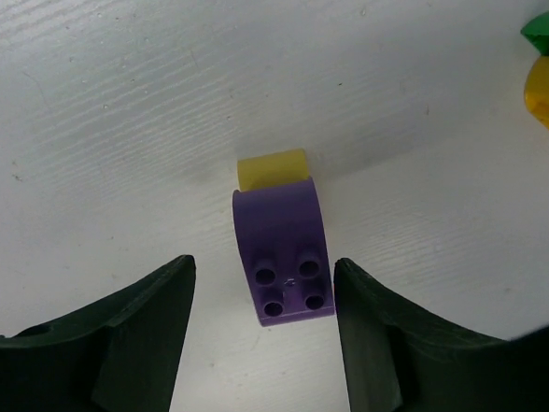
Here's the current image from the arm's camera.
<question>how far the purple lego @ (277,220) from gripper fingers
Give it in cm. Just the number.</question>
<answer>2.5</answer>
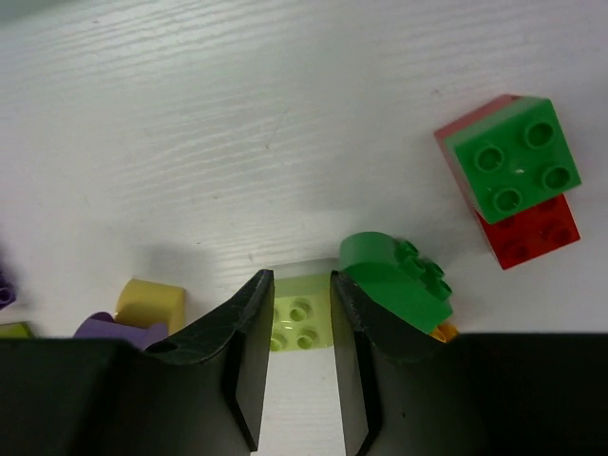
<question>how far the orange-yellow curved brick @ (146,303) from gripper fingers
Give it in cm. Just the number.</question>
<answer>9.6</answer>
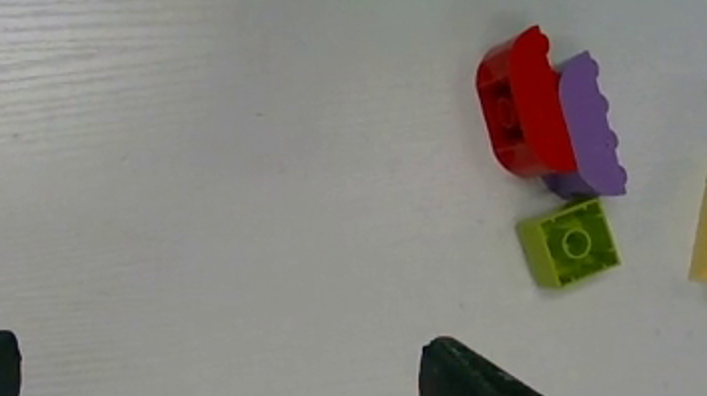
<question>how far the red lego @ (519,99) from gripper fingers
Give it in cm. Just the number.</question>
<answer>22.8</answer>
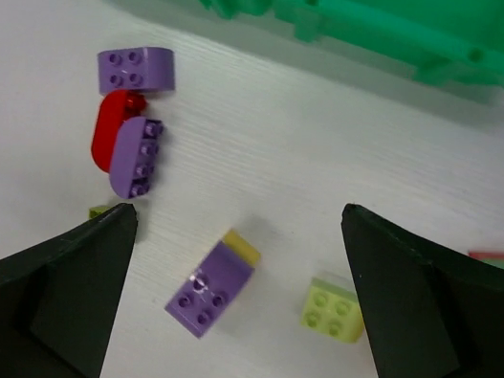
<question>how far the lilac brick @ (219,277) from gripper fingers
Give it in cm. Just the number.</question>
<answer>10.9</answer>
